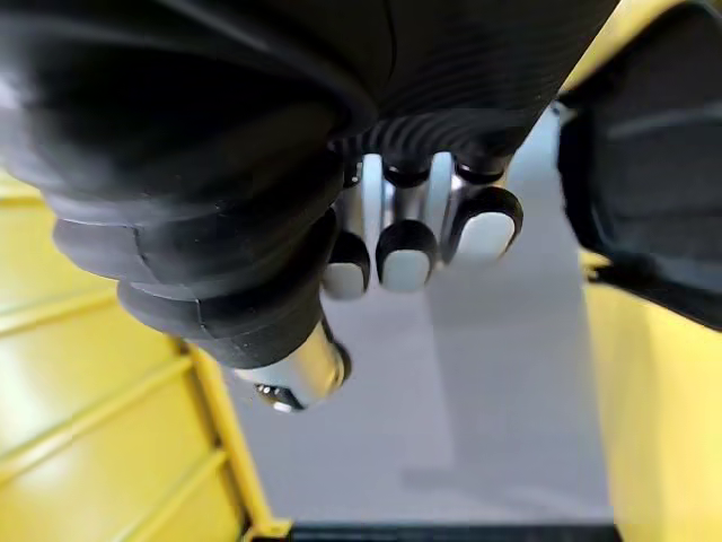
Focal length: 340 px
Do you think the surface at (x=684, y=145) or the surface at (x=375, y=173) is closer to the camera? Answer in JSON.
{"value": "surface at (x=375, y=173)"}
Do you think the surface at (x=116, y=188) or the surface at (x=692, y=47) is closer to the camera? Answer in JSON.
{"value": "surface at (x=116, y=188)"}
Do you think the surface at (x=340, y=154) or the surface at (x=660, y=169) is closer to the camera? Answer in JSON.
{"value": "surface at (x=340, y=154)"}
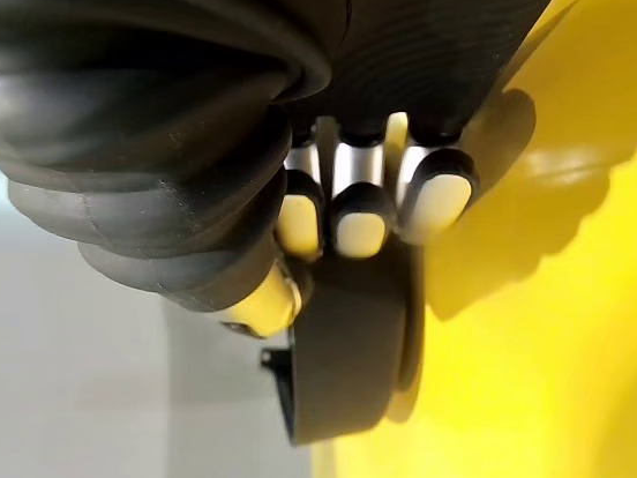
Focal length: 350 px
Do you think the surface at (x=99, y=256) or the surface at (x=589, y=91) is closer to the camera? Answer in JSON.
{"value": "surface at (x=99, y=256)"}
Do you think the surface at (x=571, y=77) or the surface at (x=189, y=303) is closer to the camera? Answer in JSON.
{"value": "surface at (x=189, y=303)"}
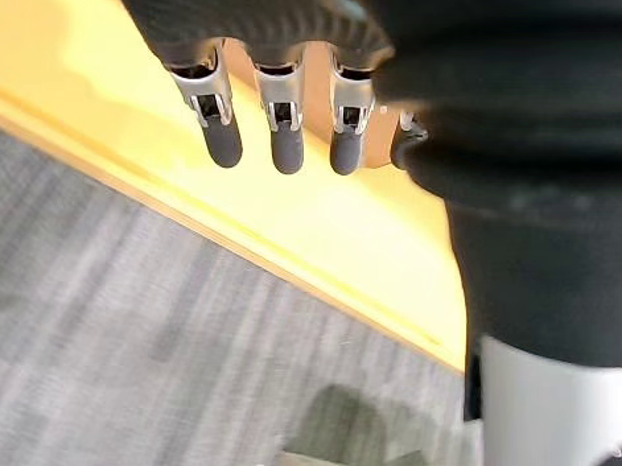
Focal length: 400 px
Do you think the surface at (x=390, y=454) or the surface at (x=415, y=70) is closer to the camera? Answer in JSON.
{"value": "surface at (x=415, y=70)"}
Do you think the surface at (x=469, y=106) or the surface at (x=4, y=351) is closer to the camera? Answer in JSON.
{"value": "surface at (x=469, y=106)"}
